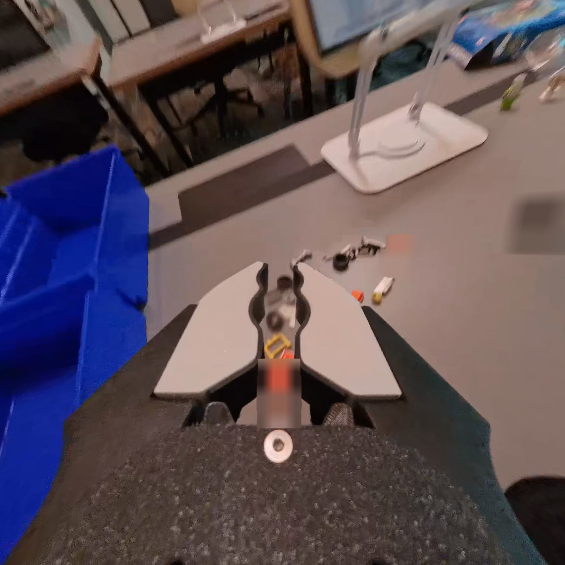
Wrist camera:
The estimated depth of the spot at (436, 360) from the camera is 23.5 cm.
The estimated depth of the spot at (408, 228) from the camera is 32.0 cm.
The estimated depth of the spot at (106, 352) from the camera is 23.0 cm.
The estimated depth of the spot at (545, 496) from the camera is 16.6 cm.
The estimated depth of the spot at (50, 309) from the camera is 27.5 cm.
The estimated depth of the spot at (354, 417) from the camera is 6.3 cm.
